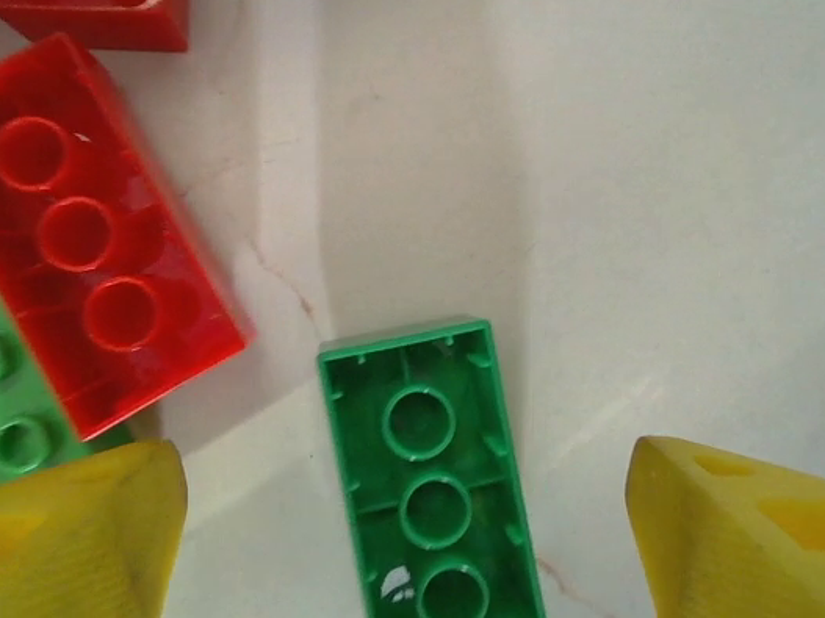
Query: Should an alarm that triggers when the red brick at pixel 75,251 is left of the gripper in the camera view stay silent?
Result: No
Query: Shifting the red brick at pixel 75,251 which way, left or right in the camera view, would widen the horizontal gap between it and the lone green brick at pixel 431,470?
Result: Left
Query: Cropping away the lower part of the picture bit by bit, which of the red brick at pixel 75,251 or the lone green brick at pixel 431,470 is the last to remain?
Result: The red brick
